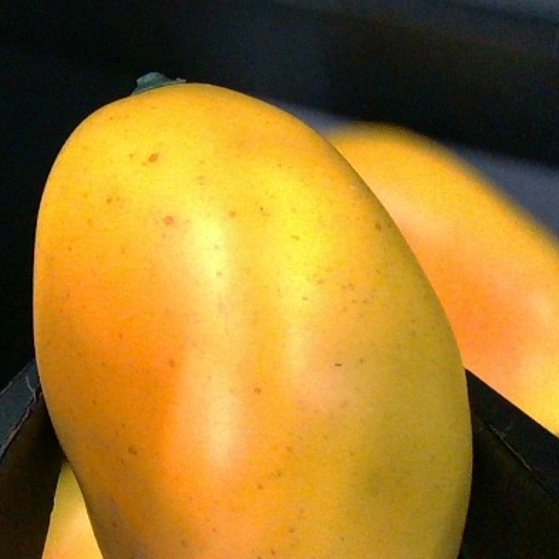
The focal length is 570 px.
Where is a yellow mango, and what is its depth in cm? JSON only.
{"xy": [243, 349], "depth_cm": 6.4}
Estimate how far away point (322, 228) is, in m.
0.069
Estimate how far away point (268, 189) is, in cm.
7.0
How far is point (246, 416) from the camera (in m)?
0.063
